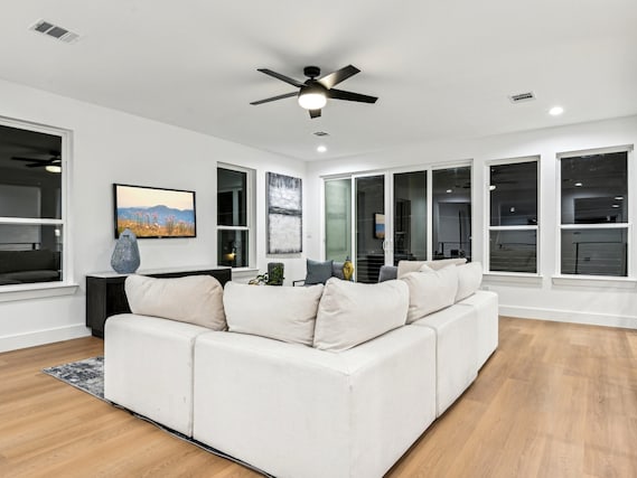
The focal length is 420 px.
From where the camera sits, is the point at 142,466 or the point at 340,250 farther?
the point at 340,250

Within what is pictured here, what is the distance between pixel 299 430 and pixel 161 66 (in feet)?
10.5

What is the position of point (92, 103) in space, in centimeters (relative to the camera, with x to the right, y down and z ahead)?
(-246, -147, 454)

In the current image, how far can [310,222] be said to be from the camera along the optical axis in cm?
768

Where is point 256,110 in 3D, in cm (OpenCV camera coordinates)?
(-70, -147, 475)

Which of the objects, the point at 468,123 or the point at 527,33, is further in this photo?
the point at 468,123

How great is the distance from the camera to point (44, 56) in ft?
11.1

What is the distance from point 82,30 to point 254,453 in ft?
9.89

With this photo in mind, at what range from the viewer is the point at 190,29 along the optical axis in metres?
2.94

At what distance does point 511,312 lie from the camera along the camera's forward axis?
567cm

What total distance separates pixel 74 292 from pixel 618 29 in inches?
210

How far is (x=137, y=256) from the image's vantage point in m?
4.58

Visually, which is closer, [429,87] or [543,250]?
[429,87]

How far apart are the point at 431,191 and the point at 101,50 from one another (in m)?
4.80

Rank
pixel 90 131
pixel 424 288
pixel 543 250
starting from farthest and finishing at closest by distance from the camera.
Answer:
pixel 543 250 > pixel 90 131 > pixel 424 288

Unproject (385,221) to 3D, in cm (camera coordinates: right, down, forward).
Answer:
(113, -30, 700)

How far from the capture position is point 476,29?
2.91 m

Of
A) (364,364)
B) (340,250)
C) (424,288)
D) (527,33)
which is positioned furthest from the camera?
(340,250)

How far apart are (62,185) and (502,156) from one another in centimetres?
546

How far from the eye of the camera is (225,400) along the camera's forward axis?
6.33 ft

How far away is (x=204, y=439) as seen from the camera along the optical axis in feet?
6.70

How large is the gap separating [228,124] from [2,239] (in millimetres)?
2733

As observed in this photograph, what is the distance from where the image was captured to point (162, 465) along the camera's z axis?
1.93 m
